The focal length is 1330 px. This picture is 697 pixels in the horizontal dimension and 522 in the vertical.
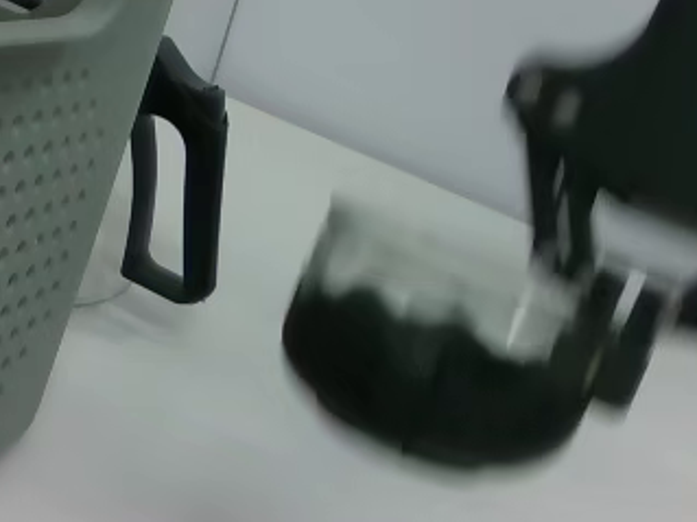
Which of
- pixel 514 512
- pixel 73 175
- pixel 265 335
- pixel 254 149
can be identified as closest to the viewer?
pixel 73 175

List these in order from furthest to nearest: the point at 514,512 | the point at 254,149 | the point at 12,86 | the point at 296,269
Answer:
the point at 254,149 → the point at 296,269 → the point at 514,512 → the point at 12,86

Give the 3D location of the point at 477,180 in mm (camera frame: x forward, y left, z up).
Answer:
(964, -92, 58)

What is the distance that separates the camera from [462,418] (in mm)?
343

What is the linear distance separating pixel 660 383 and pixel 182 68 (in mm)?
337

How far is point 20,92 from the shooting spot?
32.9 cm

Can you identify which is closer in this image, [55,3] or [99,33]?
[99,33]

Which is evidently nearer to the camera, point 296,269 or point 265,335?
point 265,335

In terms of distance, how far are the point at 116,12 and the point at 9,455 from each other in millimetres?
168

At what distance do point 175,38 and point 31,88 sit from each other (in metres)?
0.709

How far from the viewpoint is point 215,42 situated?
3.354ft

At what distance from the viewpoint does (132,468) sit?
45.6 cm

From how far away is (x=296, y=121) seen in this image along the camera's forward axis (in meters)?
1.011

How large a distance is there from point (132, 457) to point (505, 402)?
0.552ft

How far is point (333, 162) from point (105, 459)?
491mm

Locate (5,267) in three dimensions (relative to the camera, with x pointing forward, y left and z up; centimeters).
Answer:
(36.4, 9.5, -0.2)

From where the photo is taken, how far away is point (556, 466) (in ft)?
1.911

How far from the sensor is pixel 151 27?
1.269 feet

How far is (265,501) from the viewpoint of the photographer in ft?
1.536

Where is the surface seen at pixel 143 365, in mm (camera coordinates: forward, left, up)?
(533, 83, -43)

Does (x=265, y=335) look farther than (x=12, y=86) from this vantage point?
Yes

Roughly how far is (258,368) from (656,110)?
25.9 centimetres

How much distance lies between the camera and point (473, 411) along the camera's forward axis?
1.128ft
